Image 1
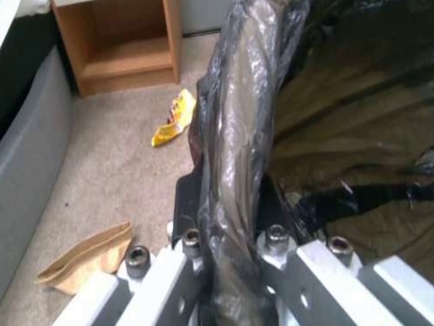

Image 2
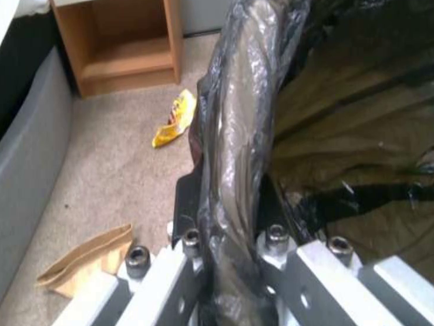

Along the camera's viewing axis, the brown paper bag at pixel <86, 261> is 24.5 inches out.
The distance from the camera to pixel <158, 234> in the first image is 26.9 inches.
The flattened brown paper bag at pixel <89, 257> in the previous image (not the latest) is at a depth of 24.8 inches.
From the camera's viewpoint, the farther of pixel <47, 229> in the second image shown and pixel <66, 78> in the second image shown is pixel <66, 78> in the second image shown.
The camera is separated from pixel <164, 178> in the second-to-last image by 31.2 inches.
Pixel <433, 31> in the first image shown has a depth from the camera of 7.0 inches.
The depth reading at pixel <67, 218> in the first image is 28.8 inches.
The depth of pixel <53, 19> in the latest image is 34.9 inches.
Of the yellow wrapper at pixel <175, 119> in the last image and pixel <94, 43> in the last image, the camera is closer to the yellow wrapper at pixel <175, 119> in the last image.
